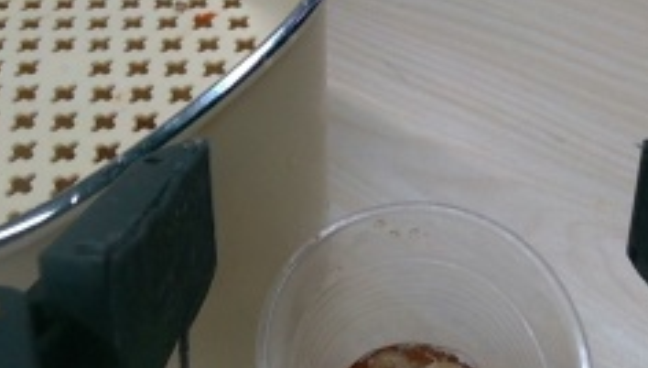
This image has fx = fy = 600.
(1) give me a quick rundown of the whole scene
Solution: A cream container with a shiny metallic rim and a perforated top sits at the upper left, next to a clear cup with something reddish-brown in the bottom. Both are on a pale wood-grain surface. Dark gripper fingers show at the left and right.
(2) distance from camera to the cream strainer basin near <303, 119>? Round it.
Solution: 16 cm.
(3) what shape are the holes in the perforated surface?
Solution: Small crosses
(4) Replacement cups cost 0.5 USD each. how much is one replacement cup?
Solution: 0.5 USD
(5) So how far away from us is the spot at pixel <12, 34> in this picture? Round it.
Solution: 19 cm.
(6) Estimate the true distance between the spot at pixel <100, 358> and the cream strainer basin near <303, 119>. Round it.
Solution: 10 cm.
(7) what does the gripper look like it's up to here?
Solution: Probably reaching for the cup
